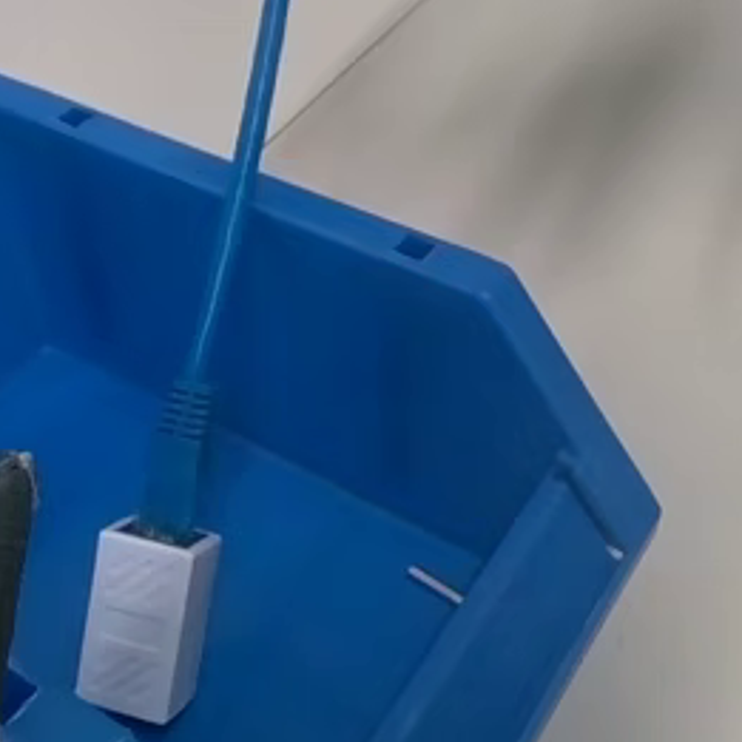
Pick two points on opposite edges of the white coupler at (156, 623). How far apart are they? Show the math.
Physical size ≈ 2.2 cm
Endpoints: (88, 612), (203, 632)
Size in pixels = √((203 - 88)² + (632 - 612)²) = 117 px
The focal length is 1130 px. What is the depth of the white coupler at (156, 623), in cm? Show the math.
Distance = focal length · physical size / size in pixels = 1130 · 2.2 / 117 = 21.2 cm
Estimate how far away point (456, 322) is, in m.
0.198
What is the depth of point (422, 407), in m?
0.218
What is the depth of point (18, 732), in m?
0.146
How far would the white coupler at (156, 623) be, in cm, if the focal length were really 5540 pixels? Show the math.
Distance = focal length · physical size / size in pixels = 5540 · 2.2 / 117 = 104.2 cm
